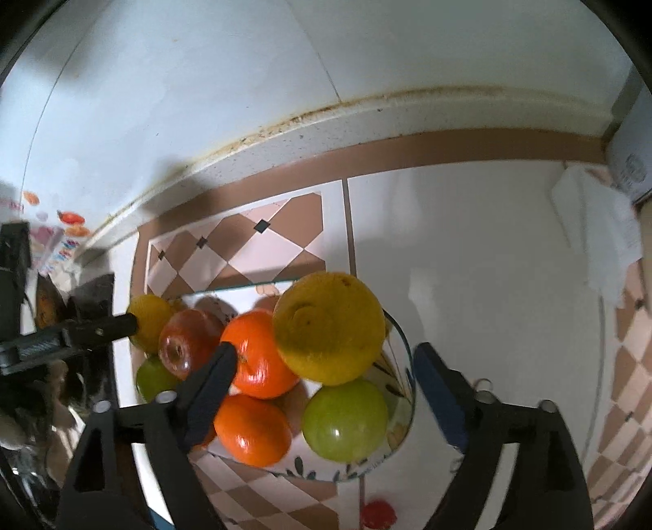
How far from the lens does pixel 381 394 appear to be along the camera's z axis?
13.3 centimetres

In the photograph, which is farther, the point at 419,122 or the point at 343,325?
the point at 419,122

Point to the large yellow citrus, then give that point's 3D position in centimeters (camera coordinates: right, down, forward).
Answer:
(328,328), at (0.2, 2.3, 11.1)

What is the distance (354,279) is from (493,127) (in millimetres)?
202

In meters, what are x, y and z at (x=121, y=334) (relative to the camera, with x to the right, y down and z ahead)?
(-0.149, 0.042, 0.137)

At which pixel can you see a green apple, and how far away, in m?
(345, 420), 0.121 m

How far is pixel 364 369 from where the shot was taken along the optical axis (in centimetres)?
12.1

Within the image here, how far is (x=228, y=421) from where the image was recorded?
5.62 inches

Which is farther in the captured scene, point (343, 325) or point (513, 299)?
point (513, 299)

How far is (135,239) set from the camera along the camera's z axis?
1.037 feet

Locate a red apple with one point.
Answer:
[186, 343]

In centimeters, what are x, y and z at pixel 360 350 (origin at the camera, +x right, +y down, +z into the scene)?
(1.7, 3.4, 11.4)

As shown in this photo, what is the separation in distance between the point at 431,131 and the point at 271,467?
320 mm

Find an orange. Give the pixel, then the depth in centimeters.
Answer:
(253, 430), 13.9 centimeters

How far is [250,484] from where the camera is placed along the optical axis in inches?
7.45

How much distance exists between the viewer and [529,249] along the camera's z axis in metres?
0.146

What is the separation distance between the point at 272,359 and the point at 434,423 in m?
0.128

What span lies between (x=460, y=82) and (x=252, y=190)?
0.722 ft

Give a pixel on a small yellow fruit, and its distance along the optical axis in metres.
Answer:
[151,322], 0.180 metres

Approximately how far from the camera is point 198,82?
0.126 meters

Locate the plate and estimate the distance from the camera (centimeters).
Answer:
(401,408), 14.1 centimeters

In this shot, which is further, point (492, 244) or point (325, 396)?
point (492, 244)

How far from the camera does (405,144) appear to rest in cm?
19.2
